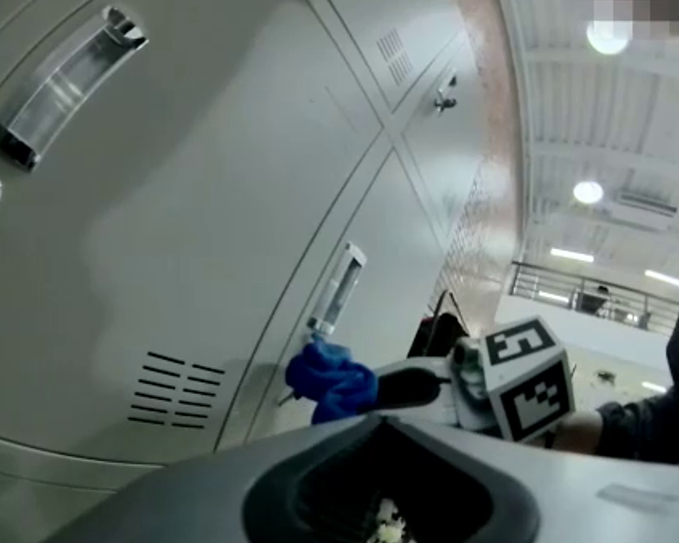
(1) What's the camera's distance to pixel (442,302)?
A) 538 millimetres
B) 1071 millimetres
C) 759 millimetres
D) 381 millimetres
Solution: B
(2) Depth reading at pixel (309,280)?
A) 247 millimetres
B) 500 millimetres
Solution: A
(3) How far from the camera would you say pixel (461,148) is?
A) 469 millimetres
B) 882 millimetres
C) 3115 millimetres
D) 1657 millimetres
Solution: A
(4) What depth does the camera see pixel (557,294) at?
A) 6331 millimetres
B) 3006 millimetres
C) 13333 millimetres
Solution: B
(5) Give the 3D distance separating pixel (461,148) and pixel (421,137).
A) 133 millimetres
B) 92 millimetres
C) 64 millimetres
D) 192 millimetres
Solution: D
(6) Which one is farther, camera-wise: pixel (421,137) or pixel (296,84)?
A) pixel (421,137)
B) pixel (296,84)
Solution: A
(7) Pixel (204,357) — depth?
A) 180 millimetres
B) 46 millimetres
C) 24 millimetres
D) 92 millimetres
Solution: A
